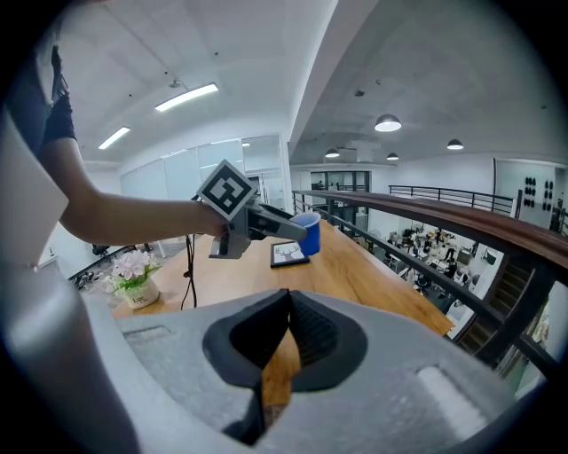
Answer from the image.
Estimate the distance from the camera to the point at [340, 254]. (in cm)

55.3 centimeters

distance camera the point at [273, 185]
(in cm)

448.1 centimeters

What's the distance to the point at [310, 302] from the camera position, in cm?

8.2 centimeters

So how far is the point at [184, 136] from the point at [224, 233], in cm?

392.0 centimeters

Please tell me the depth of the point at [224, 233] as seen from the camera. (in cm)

21.0 centimeters

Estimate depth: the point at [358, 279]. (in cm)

38.8 centimeters

